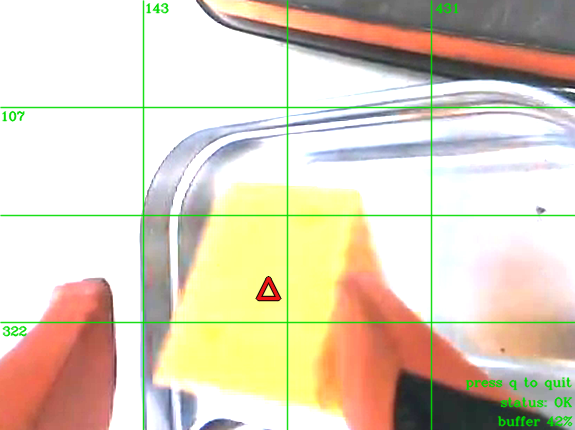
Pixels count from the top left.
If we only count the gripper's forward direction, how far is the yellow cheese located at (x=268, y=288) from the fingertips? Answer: 1.2 centimetres
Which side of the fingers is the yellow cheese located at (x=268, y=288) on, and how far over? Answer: 0.8 centimetres to the right
